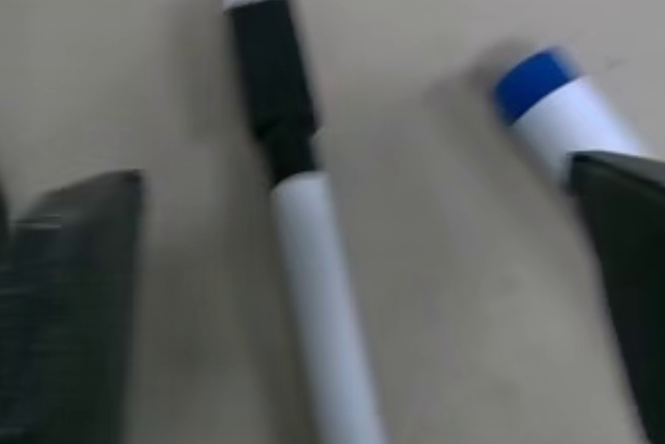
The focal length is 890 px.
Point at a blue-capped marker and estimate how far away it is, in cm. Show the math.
Location: (555, 111)
Edge pixels: (532, 152), (600, 93)
Apparent span = sqrt((600 - 532)**2 + (152 - 93)**2) = 90 px
True span ~ 1.5 cm
Distance from the camera = focal length * true span / apparent span = 890 * 1.5 / 90 = 14.8 cm
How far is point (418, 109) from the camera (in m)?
0.155
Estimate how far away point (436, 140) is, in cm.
15.2
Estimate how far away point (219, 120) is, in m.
0.158
